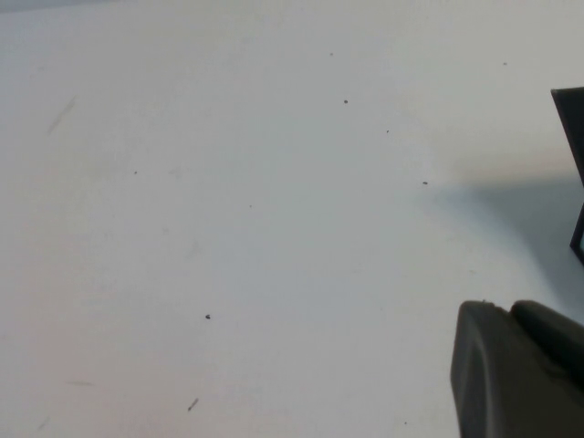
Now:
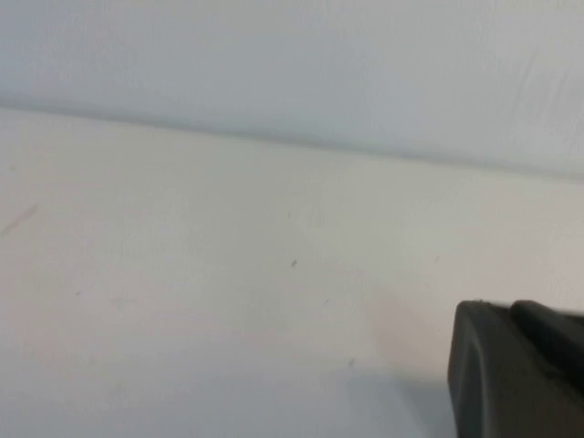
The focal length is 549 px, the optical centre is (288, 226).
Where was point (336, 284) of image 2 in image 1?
[383, 123]
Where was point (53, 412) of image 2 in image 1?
[122, 295]
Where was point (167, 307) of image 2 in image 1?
[212, 179]
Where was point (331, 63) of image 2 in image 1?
out of view
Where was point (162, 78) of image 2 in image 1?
out of view
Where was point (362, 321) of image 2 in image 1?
[417, 157]
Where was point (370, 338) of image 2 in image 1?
[428, 173]
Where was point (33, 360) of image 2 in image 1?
[93, 251]
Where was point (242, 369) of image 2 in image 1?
[297, 225]
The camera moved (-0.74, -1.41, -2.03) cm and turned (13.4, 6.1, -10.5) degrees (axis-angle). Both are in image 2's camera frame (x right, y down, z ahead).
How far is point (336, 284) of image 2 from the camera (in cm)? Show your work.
In image 1: (383, 123)
Lens distortion: small
Corrected for the turn = (383, 123) rotated by (-13.4, -6.1, 10.5) degrees = (328, 266)
Disparity in y = 266 - 284 = -18 px
Pixels from centre = 266 - 226 = 40 px
Depth = (focal length · move down - pixels from centre · move ahead) / disparity = (549 · (-1.41) - 40 · (-2.03)) / (-18) = (-774.09 - (-81.2)) / (-18) = -692.89 / (-18) = 38.5 cm
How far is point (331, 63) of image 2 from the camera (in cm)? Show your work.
In image 1: out of view, so can't triangulate
Depth by eye ≈ 58.2 cm
